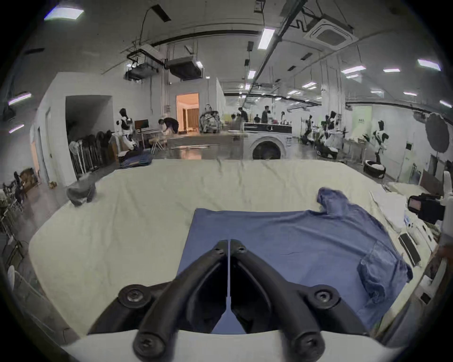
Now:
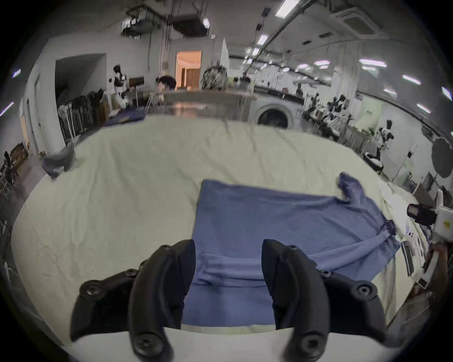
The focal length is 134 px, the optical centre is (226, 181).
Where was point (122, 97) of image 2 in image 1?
[129, 139]
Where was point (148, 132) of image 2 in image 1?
[155, 173]
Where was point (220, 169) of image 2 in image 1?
[209, 200]
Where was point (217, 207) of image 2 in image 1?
[204, 226]
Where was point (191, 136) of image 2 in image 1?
[189, 176]
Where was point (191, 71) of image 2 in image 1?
[191, 110]
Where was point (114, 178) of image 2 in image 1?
[130, 209]
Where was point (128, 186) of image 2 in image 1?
[142, 214]
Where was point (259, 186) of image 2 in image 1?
[240, 210]
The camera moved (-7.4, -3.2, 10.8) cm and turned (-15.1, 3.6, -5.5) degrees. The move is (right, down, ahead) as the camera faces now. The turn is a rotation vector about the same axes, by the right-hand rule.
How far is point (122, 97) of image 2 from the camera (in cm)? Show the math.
Same point in image 1: (129, 139)
Lens distortion: too large to triangulate
Depth by eye ≈ 223.4 cm
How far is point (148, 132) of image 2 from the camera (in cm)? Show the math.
Same point in image 1: (155, 173)
Lens distortion: too large to triangulate
Depth by eye ≈ 53.9 cm
